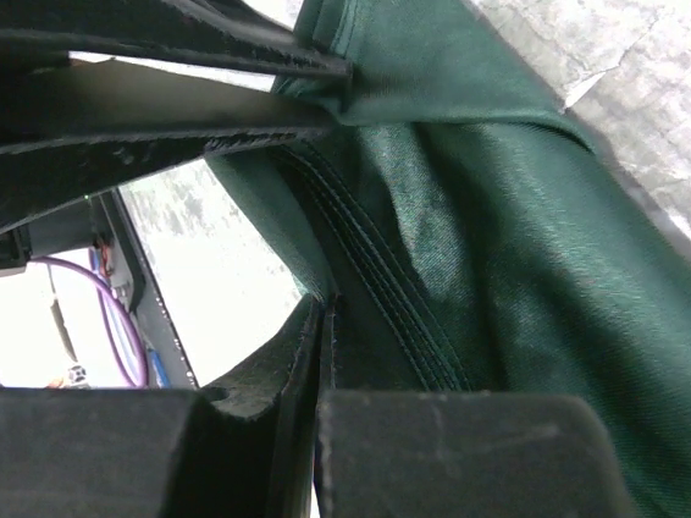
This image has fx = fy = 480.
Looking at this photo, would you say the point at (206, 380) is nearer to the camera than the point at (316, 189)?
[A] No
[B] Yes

[A]

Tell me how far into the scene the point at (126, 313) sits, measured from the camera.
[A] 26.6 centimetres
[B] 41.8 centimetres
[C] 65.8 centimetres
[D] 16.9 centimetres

[B]

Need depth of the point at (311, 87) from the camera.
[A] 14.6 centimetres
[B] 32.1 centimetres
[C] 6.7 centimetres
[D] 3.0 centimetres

[A]

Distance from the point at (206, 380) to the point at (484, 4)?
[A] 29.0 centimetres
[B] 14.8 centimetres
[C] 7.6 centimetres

[A]

